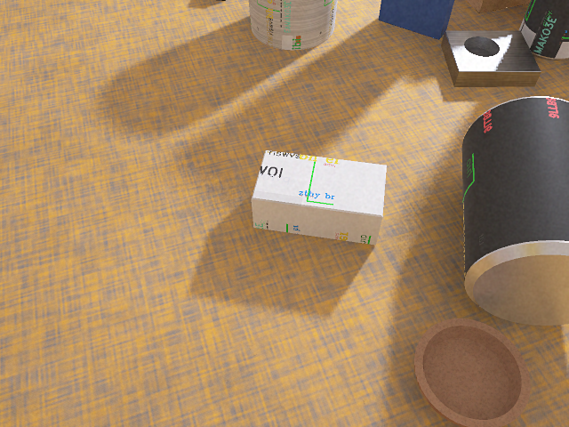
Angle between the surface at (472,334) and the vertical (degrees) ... 17
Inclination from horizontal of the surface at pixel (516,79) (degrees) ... 90
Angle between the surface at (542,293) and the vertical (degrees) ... 0
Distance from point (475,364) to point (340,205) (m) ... 0.110
